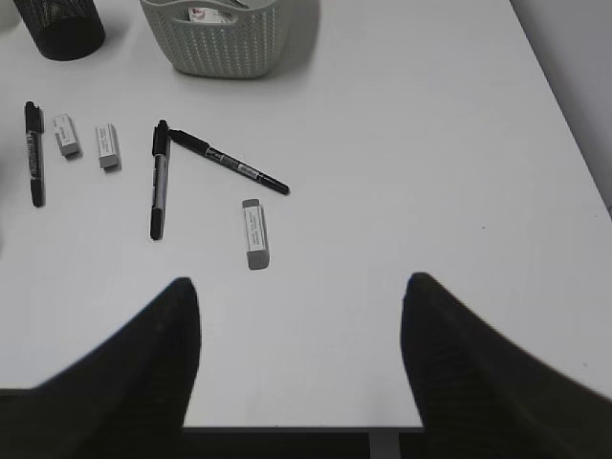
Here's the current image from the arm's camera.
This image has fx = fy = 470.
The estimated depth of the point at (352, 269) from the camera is 15.1 in.
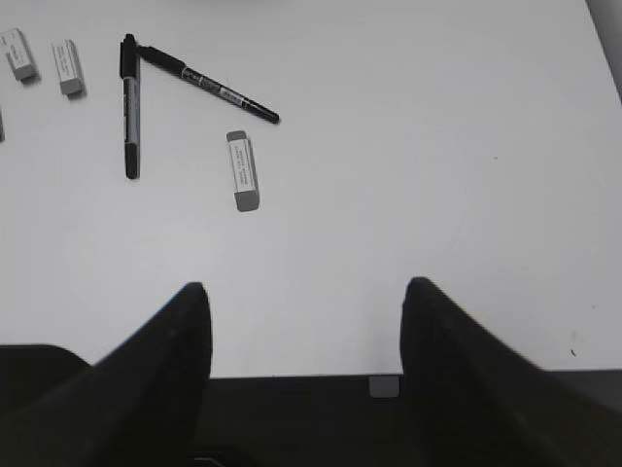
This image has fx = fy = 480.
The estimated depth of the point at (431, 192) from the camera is 14.3 in.
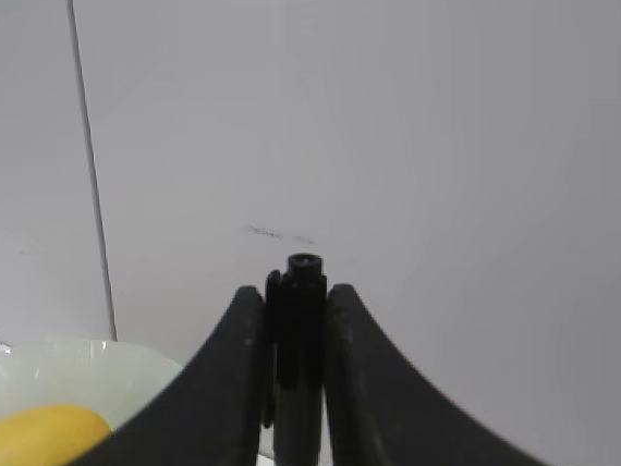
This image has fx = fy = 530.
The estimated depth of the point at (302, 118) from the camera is 10.7 in.
